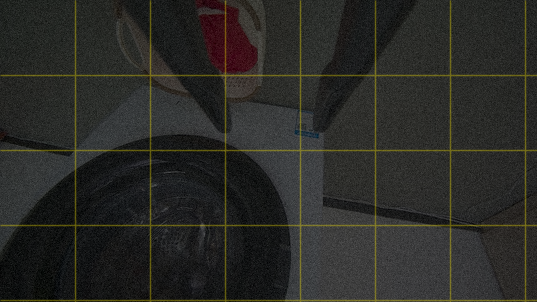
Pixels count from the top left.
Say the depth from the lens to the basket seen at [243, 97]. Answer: 0.506 m or so.
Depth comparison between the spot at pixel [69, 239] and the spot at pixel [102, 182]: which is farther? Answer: The spot at pixel [102, 182] is the more distant one.
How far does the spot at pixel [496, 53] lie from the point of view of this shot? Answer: Looks like 0.474 m.
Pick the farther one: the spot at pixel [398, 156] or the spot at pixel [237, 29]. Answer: The spot at pixel [398, 156], it's more distant.
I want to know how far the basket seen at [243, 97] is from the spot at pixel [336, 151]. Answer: 0.453 m
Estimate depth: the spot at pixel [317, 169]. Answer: Approximately 0.525 m.
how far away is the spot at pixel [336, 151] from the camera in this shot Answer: 0.796 m from the camera.
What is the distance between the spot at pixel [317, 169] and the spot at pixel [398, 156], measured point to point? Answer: Just about 0.443 m.
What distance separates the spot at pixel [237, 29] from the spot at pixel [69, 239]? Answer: About 0.576 m.
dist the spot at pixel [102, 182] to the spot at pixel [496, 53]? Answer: Just about 0.970 m.
